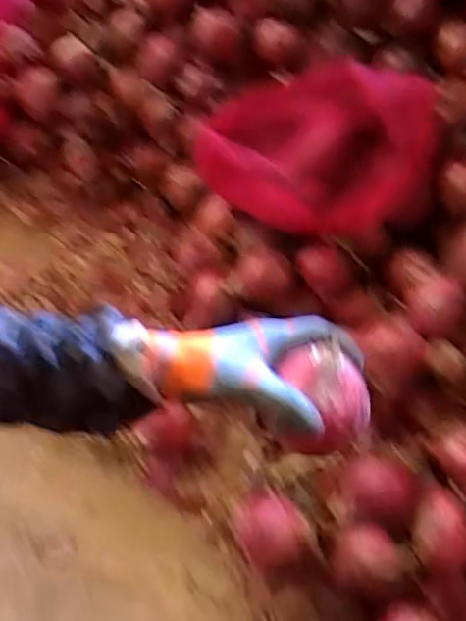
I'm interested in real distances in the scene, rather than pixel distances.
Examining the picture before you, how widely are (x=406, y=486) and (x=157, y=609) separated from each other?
0.303 metres

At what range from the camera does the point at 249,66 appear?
0.852 meters

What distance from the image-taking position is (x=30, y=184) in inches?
36.92

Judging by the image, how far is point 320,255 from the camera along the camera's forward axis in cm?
72.7

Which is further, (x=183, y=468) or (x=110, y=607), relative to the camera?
(x=183, y=468)

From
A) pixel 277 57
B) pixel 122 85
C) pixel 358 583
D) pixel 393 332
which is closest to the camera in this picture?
pixel 358 583

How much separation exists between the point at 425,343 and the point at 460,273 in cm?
9.1

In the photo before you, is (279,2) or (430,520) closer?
(430,520)

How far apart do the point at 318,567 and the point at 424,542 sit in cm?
11.6

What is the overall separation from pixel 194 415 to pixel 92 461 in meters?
0.137

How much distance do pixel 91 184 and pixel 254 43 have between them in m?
0.335

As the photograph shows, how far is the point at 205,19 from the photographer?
82.0cm

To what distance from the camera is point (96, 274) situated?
0.847 meters

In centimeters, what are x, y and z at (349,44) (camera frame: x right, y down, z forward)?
(16.1, -36.6, 75.3)

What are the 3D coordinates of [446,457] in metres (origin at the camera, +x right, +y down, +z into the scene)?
(0.250, 0.172, 0.640)

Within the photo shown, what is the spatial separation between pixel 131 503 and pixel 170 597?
111mm

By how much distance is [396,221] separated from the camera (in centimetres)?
69.8

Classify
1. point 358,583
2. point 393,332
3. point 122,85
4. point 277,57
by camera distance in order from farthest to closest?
point 122,85 > point 277,57 > point 393,332 > point 358,583

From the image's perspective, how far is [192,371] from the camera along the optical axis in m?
0.394

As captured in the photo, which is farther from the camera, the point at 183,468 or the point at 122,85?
the point at 122,85

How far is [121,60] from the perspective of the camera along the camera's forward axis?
35.22 inches

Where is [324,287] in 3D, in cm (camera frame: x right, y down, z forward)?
(12.3, -3.1, 74.0)

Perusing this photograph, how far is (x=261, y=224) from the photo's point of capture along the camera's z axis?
74.4 centimetres
